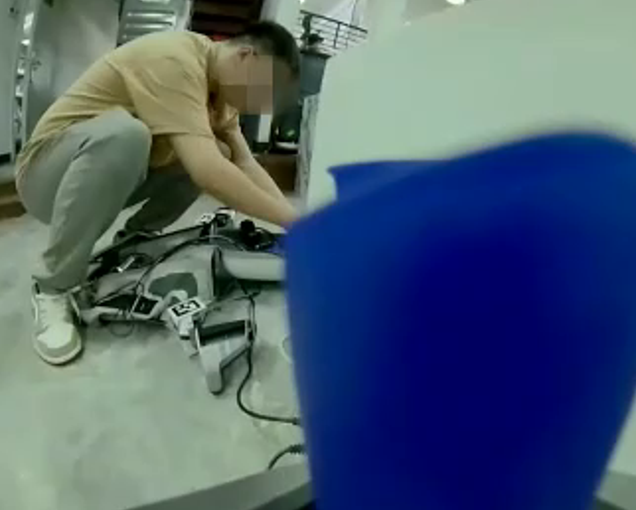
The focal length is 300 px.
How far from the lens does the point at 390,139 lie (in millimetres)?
328

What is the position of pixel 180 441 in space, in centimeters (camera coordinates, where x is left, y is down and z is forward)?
(22.7, 26.8, 41.7)

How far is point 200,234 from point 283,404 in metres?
0.634

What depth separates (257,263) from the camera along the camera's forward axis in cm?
77.7

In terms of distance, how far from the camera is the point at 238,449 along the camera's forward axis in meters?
0.405

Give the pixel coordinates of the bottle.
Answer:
(477, 370)

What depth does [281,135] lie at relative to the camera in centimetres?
293.6

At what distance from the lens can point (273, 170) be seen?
2.731 m

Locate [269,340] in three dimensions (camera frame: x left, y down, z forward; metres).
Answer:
(0.111, 0.184, 0.663)

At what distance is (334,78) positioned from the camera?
47.4cm

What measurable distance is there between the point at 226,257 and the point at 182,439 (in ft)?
1.451

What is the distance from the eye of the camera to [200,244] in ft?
2.439

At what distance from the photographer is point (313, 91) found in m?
2.819
